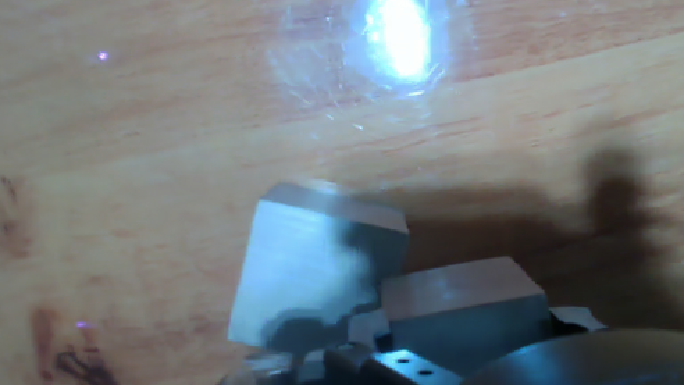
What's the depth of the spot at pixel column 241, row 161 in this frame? 11.8 inches
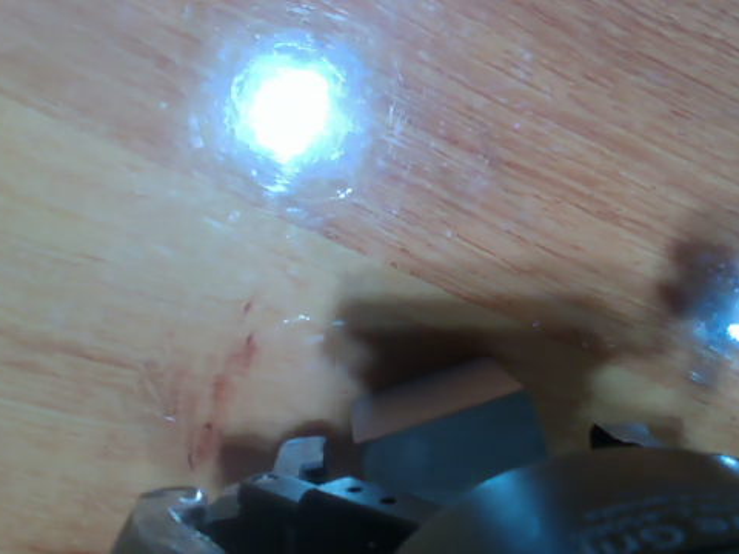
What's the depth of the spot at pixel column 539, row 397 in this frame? 9.6 inches
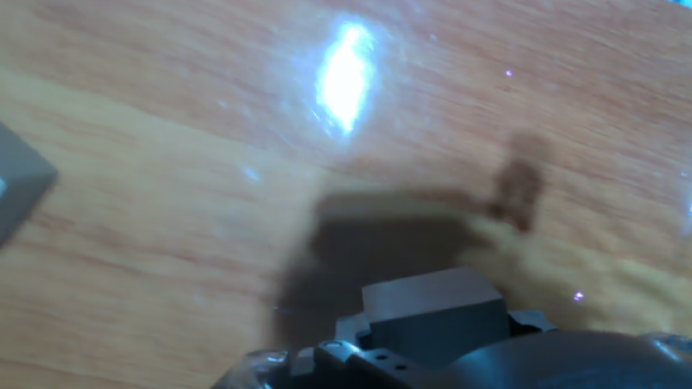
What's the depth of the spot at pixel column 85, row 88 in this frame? 13.5 inches
